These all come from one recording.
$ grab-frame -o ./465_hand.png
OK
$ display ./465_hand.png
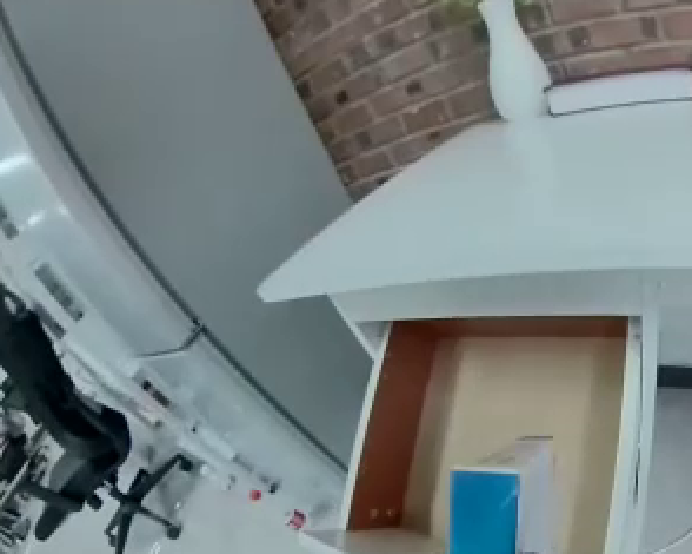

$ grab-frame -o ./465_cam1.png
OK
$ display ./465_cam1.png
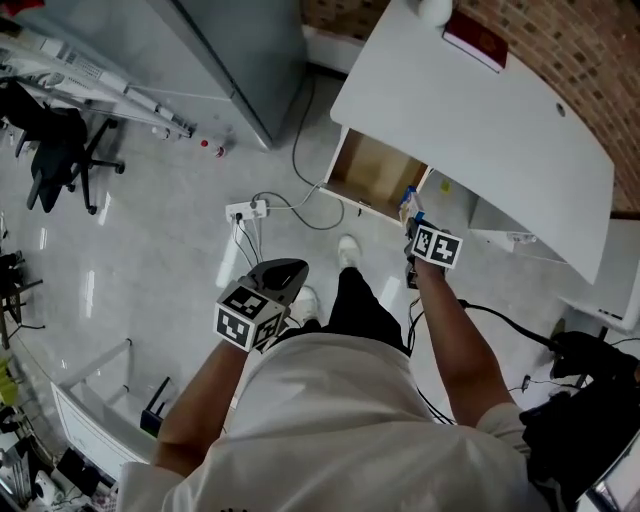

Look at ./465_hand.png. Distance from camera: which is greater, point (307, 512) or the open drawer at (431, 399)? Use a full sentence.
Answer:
When point (307, 512) and the open drawer at (431, 399) are compared by camera distance, the farther is point (307, 512).
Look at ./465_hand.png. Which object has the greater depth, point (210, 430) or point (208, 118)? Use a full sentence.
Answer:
Comparing point (210, 430) with point (208, 118), the object at greater depth is point (210, 430).
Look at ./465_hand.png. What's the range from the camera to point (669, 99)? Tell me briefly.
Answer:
Point (669, 99) has a depth from the camera of 15.0 inches.
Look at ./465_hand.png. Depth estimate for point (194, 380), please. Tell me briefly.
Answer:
The camera sees point (194, 380) at a depth of 30.8 inches.
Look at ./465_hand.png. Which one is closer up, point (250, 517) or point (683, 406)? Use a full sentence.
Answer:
Looking at point (250, 517) and point (683, 406), what sits nearer the lens is point (683, 406).
